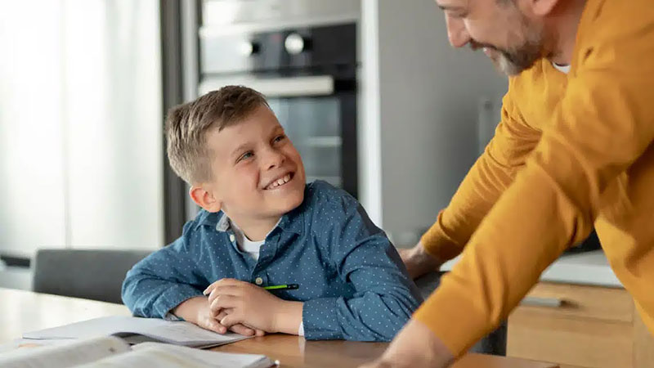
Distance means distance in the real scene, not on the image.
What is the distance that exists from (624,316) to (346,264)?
3.25ft

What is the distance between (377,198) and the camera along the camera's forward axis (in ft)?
8.79

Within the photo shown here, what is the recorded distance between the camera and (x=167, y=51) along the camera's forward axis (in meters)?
3.26

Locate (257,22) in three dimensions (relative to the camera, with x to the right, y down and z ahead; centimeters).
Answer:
(-23, -55, 302)

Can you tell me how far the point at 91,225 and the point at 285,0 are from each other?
1.25 m

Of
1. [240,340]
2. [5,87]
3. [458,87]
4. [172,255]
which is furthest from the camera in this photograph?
[5,87]

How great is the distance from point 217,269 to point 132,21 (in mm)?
2081

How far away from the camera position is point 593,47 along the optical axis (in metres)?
0.91

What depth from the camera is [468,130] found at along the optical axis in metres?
2.56

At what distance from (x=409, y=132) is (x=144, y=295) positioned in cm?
136

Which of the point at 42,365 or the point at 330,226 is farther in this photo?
the point at 330,226

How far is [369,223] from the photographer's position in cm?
138

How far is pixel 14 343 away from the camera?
1224 millimetres

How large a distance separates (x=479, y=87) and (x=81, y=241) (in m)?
1.80

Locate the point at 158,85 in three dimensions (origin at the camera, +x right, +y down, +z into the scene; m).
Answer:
(-0.62, -0.36, 3.25)

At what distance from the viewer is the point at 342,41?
2.82 meters

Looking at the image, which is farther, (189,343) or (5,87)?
(5,87)

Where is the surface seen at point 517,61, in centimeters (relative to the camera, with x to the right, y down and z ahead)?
(23, -15, 106)

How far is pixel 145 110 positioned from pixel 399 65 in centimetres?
111

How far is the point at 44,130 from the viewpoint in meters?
3.60

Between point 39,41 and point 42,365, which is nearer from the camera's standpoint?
point 42,365

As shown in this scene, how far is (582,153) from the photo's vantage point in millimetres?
809

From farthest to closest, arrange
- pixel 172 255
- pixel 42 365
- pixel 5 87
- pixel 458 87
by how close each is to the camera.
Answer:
pixel 5 87
pixel 458 87
pixel 172 255
pixel 42 365
